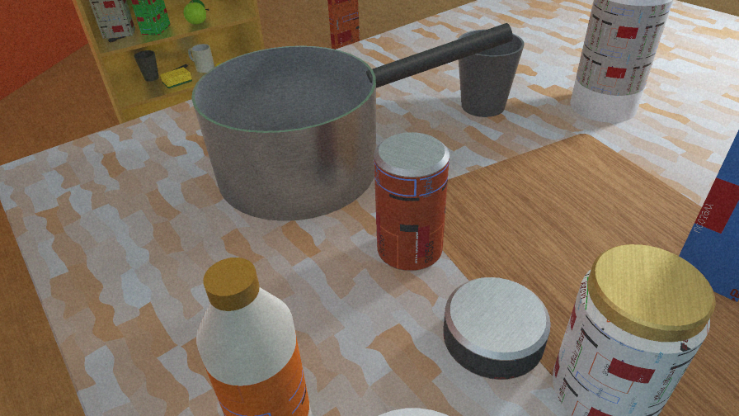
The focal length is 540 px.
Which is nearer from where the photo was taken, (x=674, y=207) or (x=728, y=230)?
(x=728, y=230)

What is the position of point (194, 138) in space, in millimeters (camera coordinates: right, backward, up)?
(-237, -726, 94)

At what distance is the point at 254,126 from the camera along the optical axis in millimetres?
707

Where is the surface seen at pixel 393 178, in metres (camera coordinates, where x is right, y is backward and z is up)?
(0.021, -0.454, 0.025)

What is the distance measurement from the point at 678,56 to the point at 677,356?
70.5 cm

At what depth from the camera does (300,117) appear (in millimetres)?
725

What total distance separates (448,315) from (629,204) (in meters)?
0.283

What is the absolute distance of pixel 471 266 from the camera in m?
0.529

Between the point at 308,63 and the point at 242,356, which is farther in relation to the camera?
the point at 308,63

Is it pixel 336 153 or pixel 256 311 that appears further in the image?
pixel 336 153

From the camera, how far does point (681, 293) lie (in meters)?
0.332

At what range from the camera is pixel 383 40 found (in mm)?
951

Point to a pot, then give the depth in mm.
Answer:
(301, 99), 708 mm

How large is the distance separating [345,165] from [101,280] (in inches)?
10.59

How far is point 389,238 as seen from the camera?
503mm

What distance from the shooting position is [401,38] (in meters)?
0.957

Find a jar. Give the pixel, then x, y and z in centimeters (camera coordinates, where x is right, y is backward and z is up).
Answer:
[632, 333], at (15.9, -32.5, -7.5)

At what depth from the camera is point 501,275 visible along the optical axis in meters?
0.518

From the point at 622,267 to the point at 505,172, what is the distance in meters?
0.304

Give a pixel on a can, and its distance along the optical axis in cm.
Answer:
(411, 200), 46.4 cm
